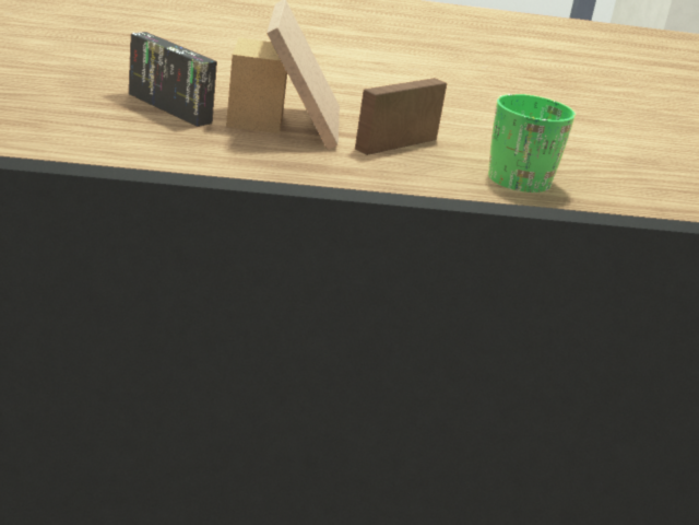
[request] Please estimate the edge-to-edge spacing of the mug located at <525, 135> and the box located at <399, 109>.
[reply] about 85 millimeters
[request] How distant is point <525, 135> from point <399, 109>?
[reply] about 152 millimeters
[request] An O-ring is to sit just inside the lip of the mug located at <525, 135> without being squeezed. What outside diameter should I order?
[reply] about 80 millimeters
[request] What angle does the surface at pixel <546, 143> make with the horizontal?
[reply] about 86 deg
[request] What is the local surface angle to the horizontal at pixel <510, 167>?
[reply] about 84 deg
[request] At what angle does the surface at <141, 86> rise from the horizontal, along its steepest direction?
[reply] about 90 deg
